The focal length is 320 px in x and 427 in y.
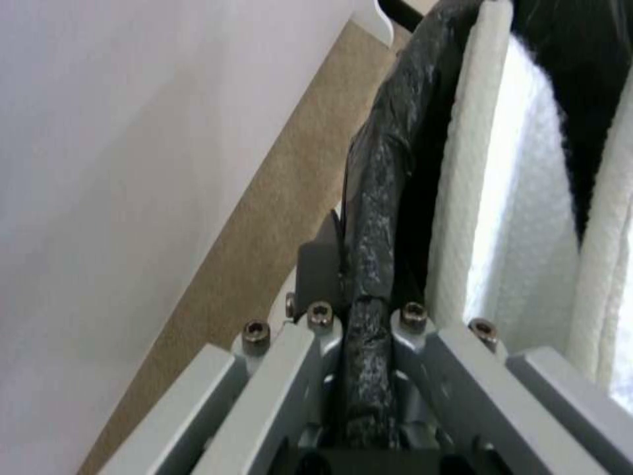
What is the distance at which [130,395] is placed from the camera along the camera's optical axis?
1.404ft

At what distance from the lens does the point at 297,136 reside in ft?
2.168

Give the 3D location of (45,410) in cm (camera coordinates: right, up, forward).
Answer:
(-25.8, -12.5, 30.6)

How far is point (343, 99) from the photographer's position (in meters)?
0.727

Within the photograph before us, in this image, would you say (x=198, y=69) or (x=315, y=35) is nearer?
(x=198, y=69)

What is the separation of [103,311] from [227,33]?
25.4 cm

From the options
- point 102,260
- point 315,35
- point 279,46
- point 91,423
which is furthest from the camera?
point 315,35

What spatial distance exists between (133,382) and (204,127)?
0.276 meters

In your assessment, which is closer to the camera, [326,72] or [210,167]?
[210,167]

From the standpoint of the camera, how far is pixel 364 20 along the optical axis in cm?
82.7

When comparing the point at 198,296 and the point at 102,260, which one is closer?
the point at 102,260

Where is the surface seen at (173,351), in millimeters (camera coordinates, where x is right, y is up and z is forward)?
(-202, -122, 457)

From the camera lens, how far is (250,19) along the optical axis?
1.231 feet

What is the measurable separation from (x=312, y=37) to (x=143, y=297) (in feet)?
1.520

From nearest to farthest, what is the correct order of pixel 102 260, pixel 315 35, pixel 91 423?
pixel 102 260 < pixel 91 423 < pixel 315 35

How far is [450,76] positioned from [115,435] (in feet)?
1.580

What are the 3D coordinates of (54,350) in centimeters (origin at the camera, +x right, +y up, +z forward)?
(-23.4, -7.7, 28.7)

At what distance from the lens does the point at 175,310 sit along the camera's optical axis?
1.565 feet

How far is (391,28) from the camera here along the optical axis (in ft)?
2.720

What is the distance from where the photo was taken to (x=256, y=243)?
0.549 m

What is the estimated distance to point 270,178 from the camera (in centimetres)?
60.5

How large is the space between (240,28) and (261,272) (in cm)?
27.8

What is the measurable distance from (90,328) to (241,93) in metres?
0.266
